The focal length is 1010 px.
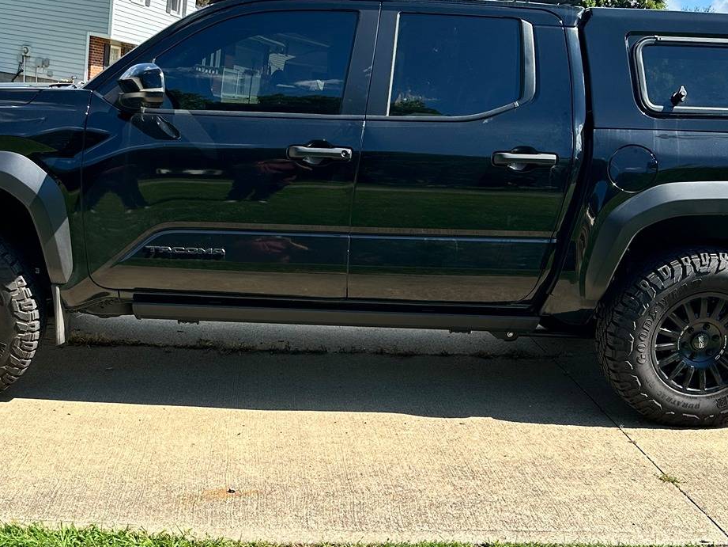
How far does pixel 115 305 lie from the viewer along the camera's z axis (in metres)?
4.84

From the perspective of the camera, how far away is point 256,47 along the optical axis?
185 inches

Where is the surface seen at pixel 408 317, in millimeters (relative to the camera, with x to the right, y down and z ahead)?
(213, 214, 4898)

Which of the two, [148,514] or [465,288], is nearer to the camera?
[148,514]

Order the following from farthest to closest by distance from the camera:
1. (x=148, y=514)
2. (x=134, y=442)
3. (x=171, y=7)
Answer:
(x=171, y=7) → (x=134, y=442) → (x=148, y=514)

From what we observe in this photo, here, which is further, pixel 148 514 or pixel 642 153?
pixel 642 153

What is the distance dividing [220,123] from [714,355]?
2630 millimetres

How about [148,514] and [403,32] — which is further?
[403,32]

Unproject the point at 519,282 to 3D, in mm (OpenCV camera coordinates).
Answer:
(743, 46, 4871)

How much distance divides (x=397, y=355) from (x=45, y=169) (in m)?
2.45

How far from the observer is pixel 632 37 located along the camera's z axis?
4.91 meters

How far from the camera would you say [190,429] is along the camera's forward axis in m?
4.55

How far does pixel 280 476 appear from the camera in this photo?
13.3 ft

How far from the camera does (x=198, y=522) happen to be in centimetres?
358

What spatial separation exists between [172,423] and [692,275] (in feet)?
8.32

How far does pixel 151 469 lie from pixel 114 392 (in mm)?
1075

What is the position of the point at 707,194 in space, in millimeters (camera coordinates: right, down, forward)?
(1567, -354, 4724)

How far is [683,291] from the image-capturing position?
4852 mm

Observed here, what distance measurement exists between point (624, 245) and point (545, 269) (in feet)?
1.23

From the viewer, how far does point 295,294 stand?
15.8 feet

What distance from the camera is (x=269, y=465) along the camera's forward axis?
13.7 feet

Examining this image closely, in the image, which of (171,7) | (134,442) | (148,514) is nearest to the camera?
(148,514)

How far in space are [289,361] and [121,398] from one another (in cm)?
117
